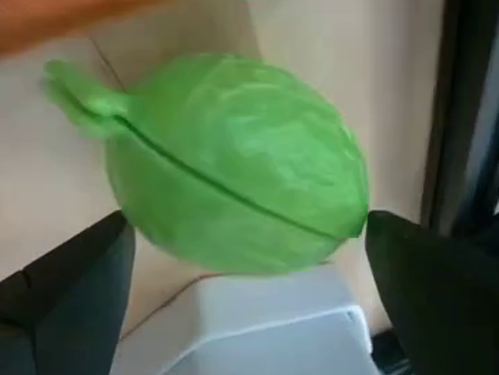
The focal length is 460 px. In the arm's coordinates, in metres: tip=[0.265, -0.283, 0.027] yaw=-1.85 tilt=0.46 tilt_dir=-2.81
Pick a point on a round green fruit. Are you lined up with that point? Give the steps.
Round green fruit: pixel (236, 168)
Where the gripper would land: (266, 231)
Gap right in the image ≈ -0.009 m
Gap up in the image ≈ 0.025 m
Image right, in the arm's axes = (cos(yaw), sin(yaw)) = (cos(-1.85), sin(-1.85)) = (-0.276, -0.961)
Image up, in the arm's axes = (-sin(yaw), cos(yaw)) = (0.961, -0.276)
Move = gap right · image right + gap up · image up = -0.009 · (-0.276, -0.961) + 0.025 · (0.961, -0.276) = (0.027, 0.002) m
Goal = tip + move = (0.265, -0.283) + (0.027, 0.002) = (0.292, -0.281) m
Length of the move = √(0.027² + 0.002²) = 0.027 m
Lined up (within 0.02 m)? 0.027 ≥ 0.02, so no
